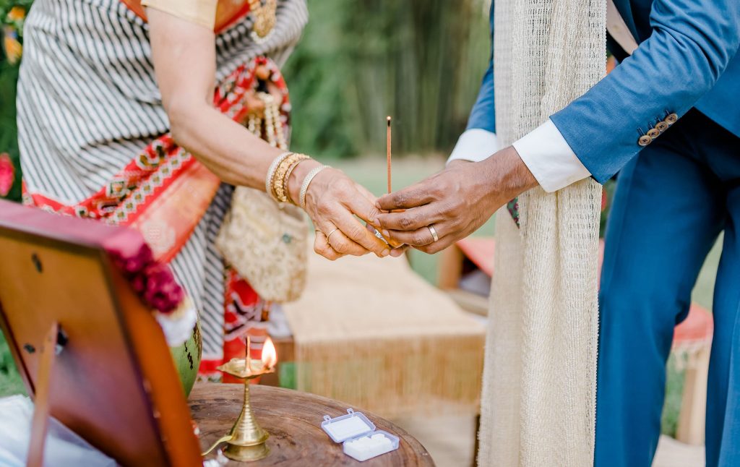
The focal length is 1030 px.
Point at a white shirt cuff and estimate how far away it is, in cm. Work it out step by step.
Position in the image: (550, 157)
Edges: (527, 133), (574, 182)
Span in pixels = sqrt((574 - 527)^2 + (182 - 133)^2) = 68 px
True span ≈ 8.5 cm
Distance from the camera = focal length * true span / span in pixels = 1030 * 8.5 / 68 = 128.8 cm
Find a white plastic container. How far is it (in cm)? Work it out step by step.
Position in the image: (359, 436)
Edges: (324, 421), (394, 450)
Span in pixels = sqrt((394 - 324)^2 + (450 - 421)^2) = 76 px
True span ≈ 8.6 cm
Distance from the camera = focal length * true span / span in pixels = 1030 * 8.6 / 76 = 116.6 cm
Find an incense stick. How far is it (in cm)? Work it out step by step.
Position in the image: (389, 153)
Edges: (388, 116), (389, 192)
Span in pixels = sqrt((389 - 388)^2 + (192 - 116)^2) = 76 px
True span ≈ 10.0 cm
Distance from the camera = focal length * true span / span in pixels = 1030 * 10.0 / 76 = 135.5 cm
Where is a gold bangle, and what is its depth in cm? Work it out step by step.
Position in the image: (282, 176)
Edges: (275, 196), (294, 153)
Span in pixels = sqrt((294 - 275)^2 + (196 - 153)^2) = 47 px
True span ≈ 6.5 cm
Distance from the camera = focal length * true span / span in pixels = 1030 * 6.5 / 47 = 142.4 cm
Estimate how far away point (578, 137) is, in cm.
129.6
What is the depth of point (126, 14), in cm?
147.8
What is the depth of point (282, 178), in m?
1.43
